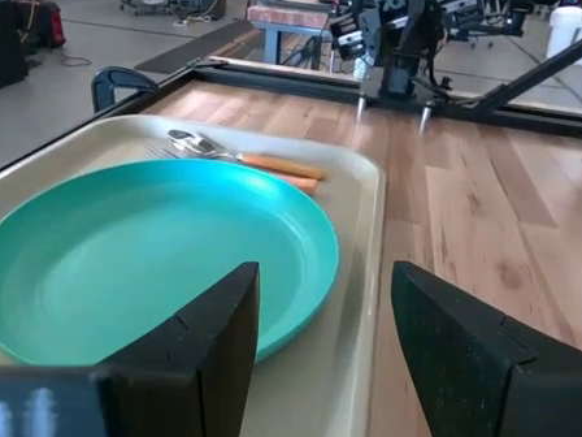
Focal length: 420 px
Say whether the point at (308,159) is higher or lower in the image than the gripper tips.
Higher
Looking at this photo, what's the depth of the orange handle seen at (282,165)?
18.9 inches
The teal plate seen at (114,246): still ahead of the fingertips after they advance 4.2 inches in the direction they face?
Yep
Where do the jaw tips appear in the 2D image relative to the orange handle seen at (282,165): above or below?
Below
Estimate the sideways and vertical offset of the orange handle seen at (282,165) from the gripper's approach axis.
0.9 inches left, then 2.4 inches down
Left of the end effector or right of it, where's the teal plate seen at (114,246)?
Left
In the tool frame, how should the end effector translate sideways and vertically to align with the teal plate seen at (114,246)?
6.1 inches left, then 3.5 inches down
